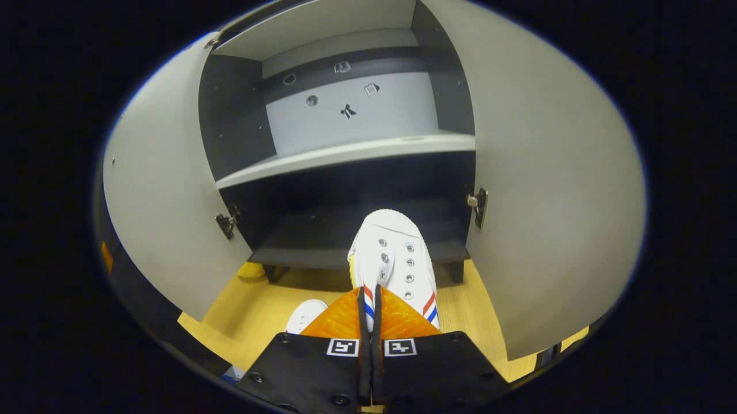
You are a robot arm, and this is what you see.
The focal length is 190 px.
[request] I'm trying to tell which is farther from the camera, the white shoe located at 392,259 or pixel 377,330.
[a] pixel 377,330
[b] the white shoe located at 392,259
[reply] b
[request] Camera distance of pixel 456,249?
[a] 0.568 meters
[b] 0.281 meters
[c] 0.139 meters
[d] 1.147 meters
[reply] b
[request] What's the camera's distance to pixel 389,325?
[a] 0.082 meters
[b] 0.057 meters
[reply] a
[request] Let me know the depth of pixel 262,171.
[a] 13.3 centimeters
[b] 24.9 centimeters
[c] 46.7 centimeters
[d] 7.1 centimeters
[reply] b
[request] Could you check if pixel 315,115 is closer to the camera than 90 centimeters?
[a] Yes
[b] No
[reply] a
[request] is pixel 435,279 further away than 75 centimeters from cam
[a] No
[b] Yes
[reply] a
